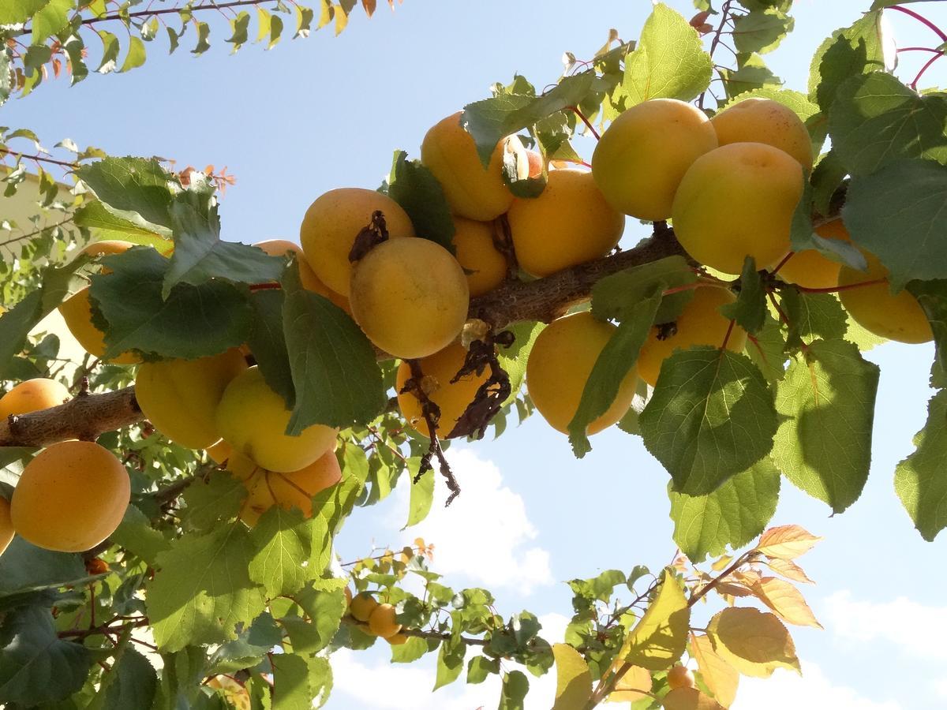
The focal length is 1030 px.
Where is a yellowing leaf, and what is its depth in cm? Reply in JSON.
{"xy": [660, 629], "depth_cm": 49.4}
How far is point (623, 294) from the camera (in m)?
0.367
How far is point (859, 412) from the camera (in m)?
0.364
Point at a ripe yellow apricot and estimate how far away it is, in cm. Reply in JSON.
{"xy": [738, 205], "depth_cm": 34.1}
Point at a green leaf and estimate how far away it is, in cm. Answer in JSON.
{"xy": [827, 422], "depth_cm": 37.5}
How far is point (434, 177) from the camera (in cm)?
40.1
